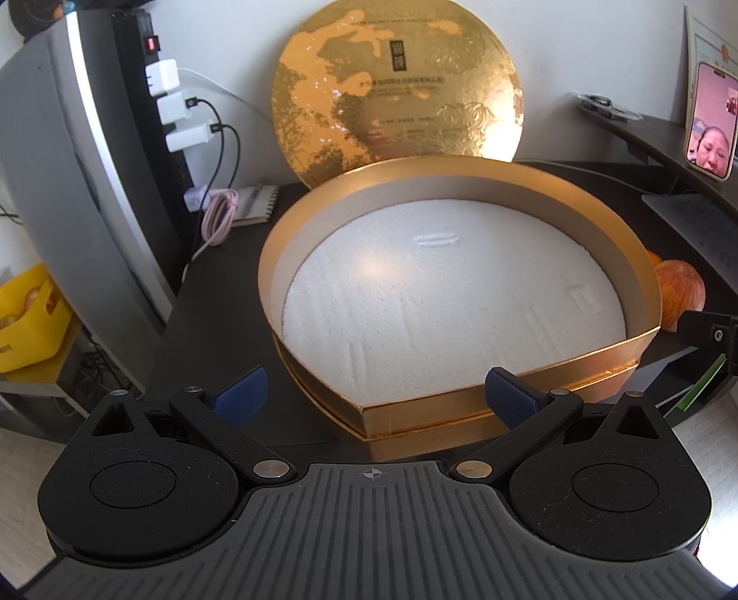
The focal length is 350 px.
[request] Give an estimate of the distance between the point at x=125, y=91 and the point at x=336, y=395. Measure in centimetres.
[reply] 49.1 centimeters.
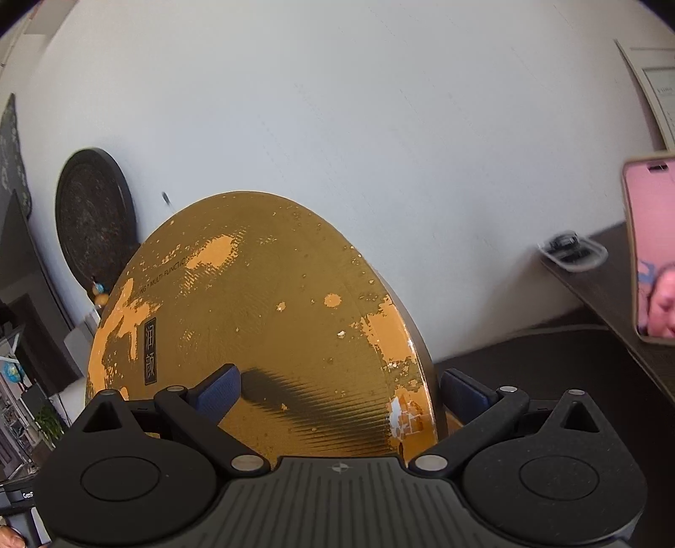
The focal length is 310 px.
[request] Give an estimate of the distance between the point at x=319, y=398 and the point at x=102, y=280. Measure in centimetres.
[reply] 76.7 centimeters.
